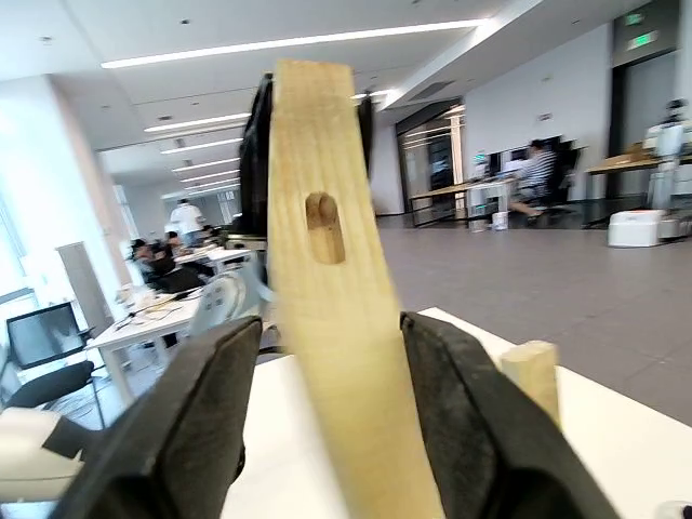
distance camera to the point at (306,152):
12.6 cm
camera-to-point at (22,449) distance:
25.5 cm
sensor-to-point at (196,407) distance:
6.3 cm
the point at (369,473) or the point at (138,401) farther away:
the point at (369,473)
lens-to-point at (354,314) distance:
10.4 cm
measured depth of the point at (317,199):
12.3 cm
